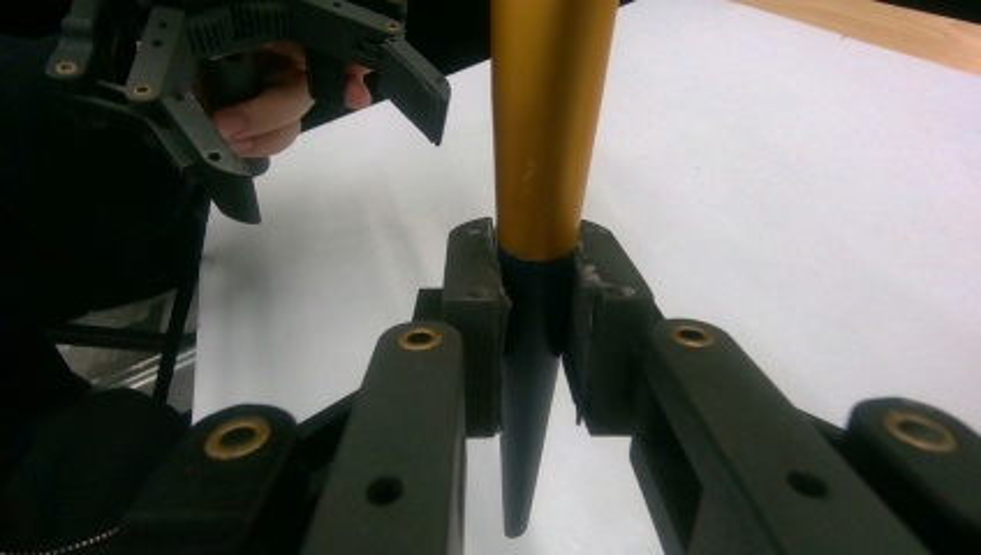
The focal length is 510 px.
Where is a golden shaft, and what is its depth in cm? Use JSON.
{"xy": [549, 33], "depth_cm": 6.5}
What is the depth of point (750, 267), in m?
0.247
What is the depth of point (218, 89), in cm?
22.5
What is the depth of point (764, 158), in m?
0.300
